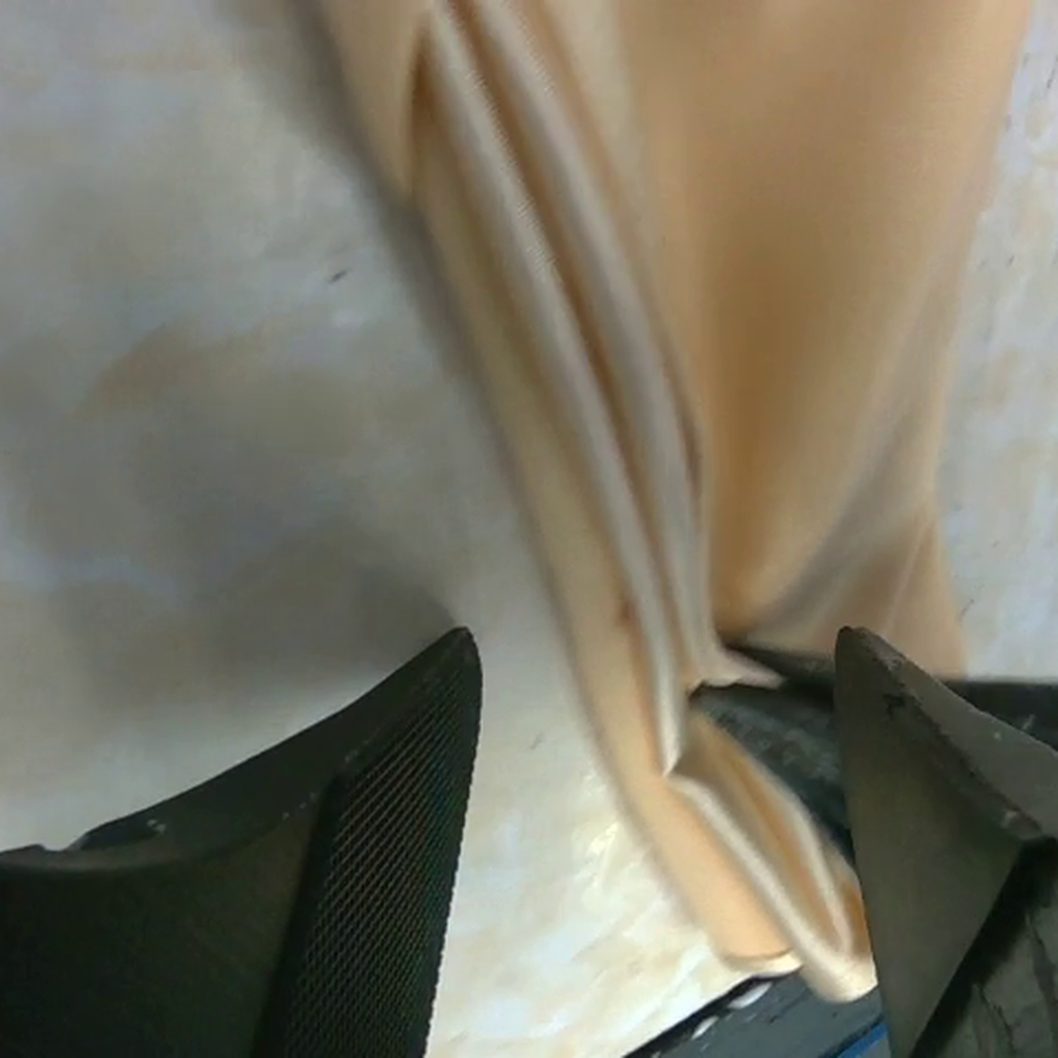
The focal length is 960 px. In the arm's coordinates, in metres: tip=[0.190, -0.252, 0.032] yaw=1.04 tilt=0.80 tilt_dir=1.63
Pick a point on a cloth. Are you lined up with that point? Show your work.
Cloth: at (691, 170)
Where the gripper would land if lowered vertically: (593, 610)
Offset right in the image ≈ 0.022 m
Offset up in the image ≈ 0.069 m
Image right, in the arm's axes = (cos(yaw), sin(yaw)) = (cos(1.04), sin(1.04)) = (0.506, 0.862)
Image up, in the arm's axes = (-sin(yaw), cos(yaw)) = (-0.862, 0.506)
Move = offset right × image right + offset up × image up = 0.022 × (0.506, 0.862) + 0.069 × (-0.862, 0.506) = (-0.048, 0.054) m
Target = tip + move = (0.190, -0.252) + (-0.048, 0.054) = (0.142, -0.198) m
Distance to move = √((-0.048)² + 0.054²) = 0.072 m
Lined up (within 0.02 m)? 0.072 ≥ 0.02, so no
